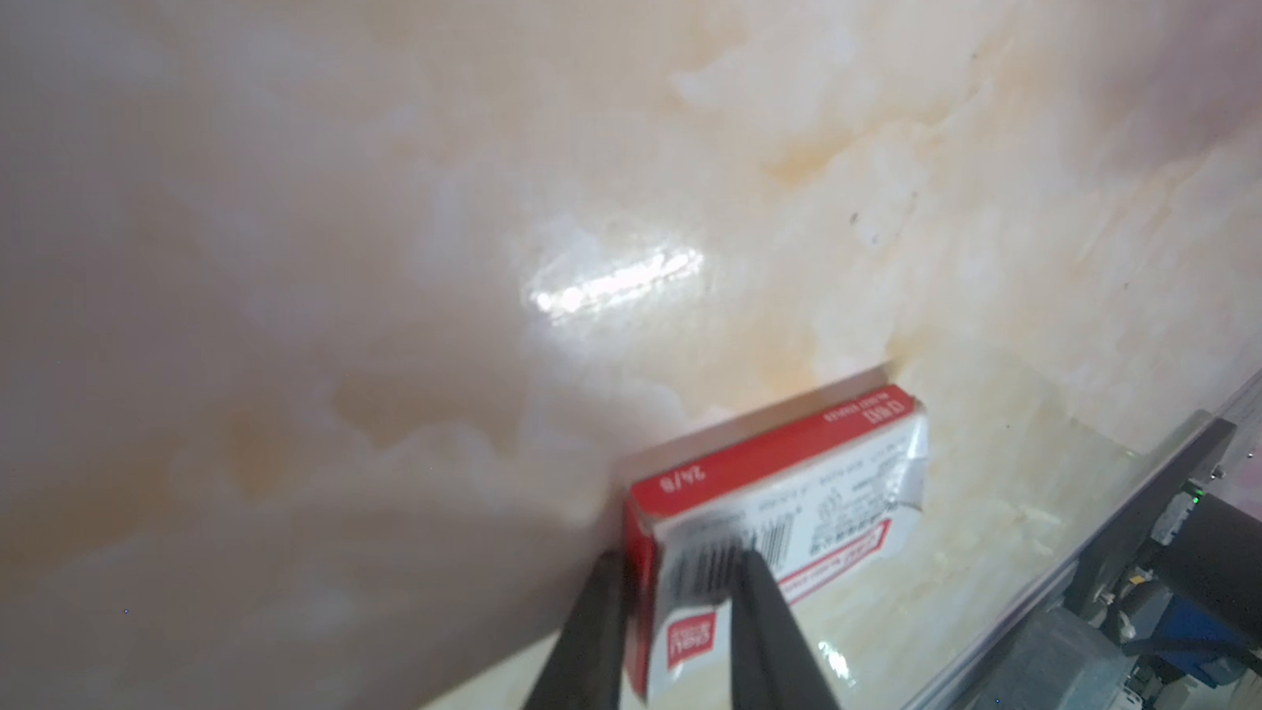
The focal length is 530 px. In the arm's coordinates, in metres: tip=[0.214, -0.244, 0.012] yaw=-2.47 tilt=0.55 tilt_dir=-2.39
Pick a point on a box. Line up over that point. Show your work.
Box: at (811, 494)
Spot straight below the gripper: (672, 584)
Offset right in the picture ≈ 0.027 m
Offset up in the picture ≈ 0.009 m
Picture right, in the arm's axes = (cos(yaw), sin(yaw)) = (cos(-2.47), sin(-2.47)) = (-0.783, -0.622)
Picture up, in the arm's axes = (-sin(yaw), cos(yaw)) = (0.622, -0.783)
Move = offset right × picture right + offset up × picture up = 0.027 × (-0.783, -0.622) + 0.009 × (0.622, -0.783) = (-0.016, -0.024) m
New position = tip + move = (0.214, -0.244) + (-0.016, -0.024) = (0.198, -0.268) m
Length of the move = √((-0.016)² + (-0.024)²) = 0.029 m
Lined up before moving (within 0.02 m)? 0.029 ≥ 0.02, so no
